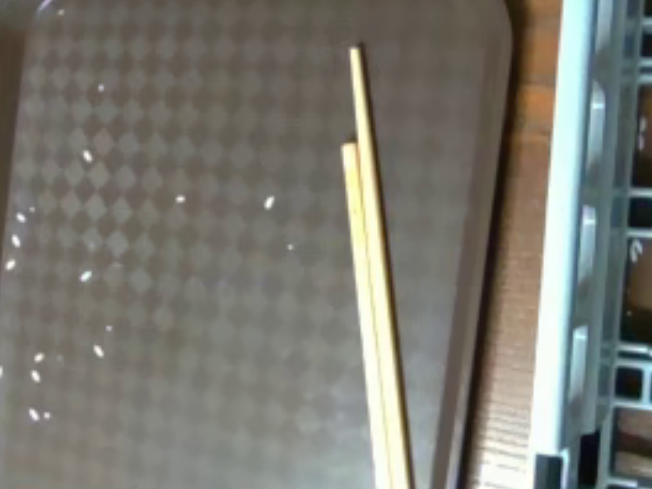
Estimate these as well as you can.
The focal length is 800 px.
Operator: If I'm looking through this camera, how far away is the spot at pixel (134, 406) (inches)? Reply in plain English.
Robot: It's roughly 16.9 inches from the lens.
Operator: I'm checking: the spot at pixel (418, 18) further than 30 inches from the camera?
Robot: No.
Operator: How far does the spot at pixel (292, 300) lie from the point of view of this shot (inches)? Reply in plain English.
Robot: Maybe 15.3 inches.
Operator: What's the 3D distance the spot at pixel (621, 272) to the spot at pixel (142, 416) (inches)? Reply in plain English.
Robot: My estimate is 10.1 inches.
Operator: which is deeper the spot at pixel (240, 248) or the spot at pixel (621, 272)
Reply in plain English.
Robot: That's the spot at pixel (240, 248).
Operator: For this image, determine the depth of the spot at pixel (100, 309). Give it in inches. Reply in plain English.
Robot: 17.3 inches or so.
Operator: How far back from the lens is the spot at pixel (142, 416) (inches)? Reply in plain English.
Robot: I'd say 16.8 inches.
